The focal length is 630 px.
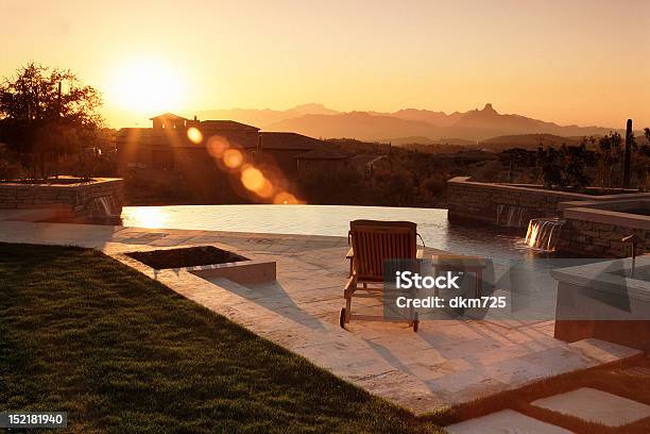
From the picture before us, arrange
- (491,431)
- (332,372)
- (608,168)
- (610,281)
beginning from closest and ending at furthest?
(491,431) → (332,372) → (610,281) → (608,168)

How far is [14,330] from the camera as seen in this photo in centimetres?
583

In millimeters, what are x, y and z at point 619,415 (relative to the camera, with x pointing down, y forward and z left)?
(1399, 4434, -2082)

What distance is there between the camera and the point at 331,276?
31.2ft

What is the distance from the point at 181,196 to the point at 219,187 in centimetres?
265

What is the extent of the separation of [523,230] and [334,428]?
13.9 meters

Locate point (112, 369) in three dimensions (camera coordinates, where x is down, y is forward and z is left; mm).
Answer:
(1190, 4898, 1662)

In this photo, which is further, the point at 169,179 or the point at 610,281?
the point at 169,179

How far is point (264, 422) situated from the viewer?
13.3ft

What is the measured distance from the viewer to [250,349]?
5.47 meters

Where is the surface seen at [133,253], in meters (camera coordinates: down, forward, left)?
(0.58, 9.91, 3.03)

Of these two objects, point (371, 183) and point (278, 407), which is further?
point (371, 183)

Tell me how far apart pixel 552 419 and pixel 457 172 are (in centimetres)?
3758

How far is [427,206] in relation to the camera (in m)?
27.6

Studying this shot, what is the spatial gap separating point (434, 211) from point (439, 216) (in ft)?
6.06

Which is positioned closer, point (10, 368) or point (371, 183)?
point (10, 368)

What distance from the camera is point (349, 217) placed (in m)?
19.4

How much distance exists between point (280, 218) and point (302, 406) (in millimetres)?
14633

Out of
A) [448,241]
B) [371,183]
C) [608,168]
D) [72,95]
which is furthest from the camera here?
[371,183]

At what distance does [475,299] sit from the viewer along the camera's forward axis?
7.82m

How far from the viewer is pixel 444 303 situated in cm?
789

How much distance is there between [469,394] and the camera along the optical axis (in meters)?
4.59

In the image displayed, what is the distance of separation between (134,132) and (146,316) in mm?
53705
